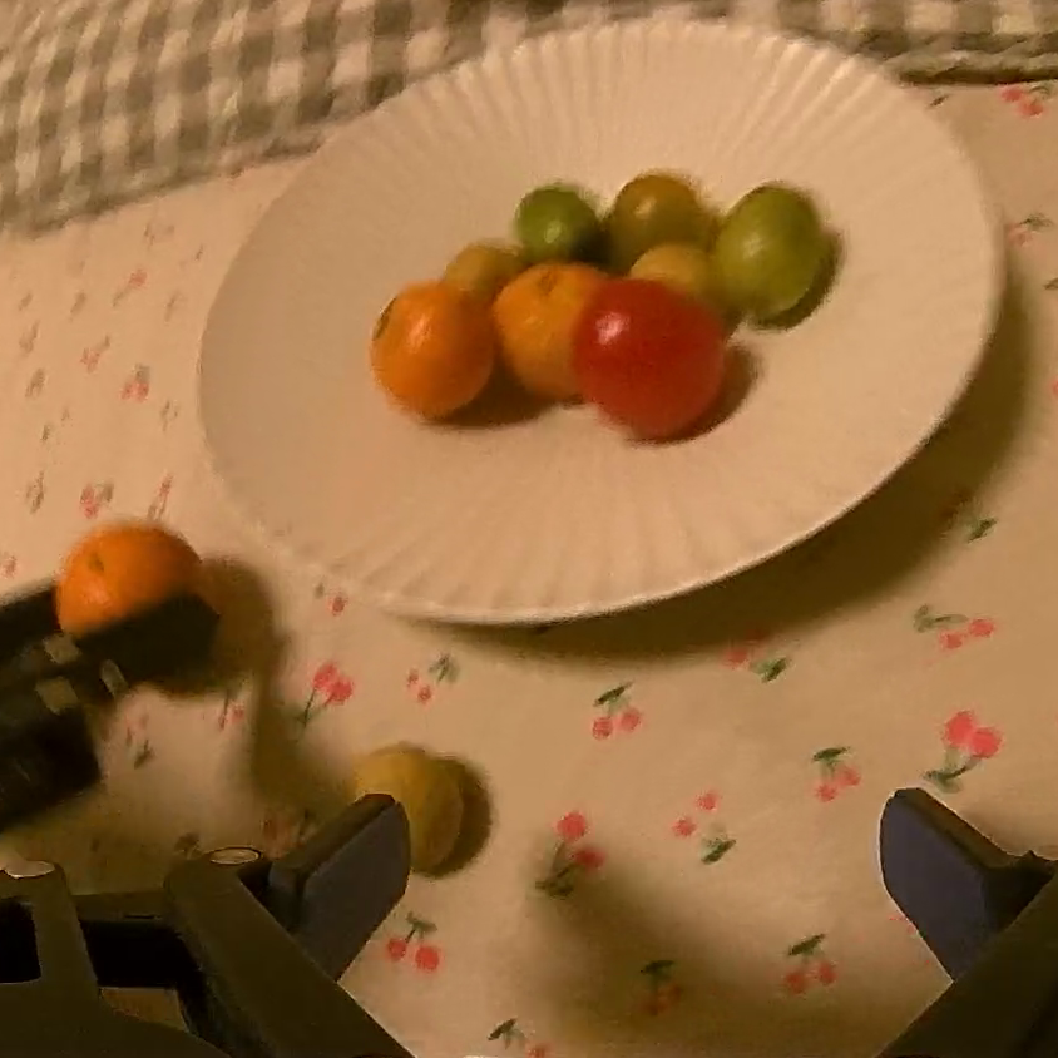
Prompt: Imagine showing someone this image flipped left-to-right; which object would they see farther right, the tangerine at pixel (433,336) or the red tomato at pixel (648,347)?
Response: the tangerine

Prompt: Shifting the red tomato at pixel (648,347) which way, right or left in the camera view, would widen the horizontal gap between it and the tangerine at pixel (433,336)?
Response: right

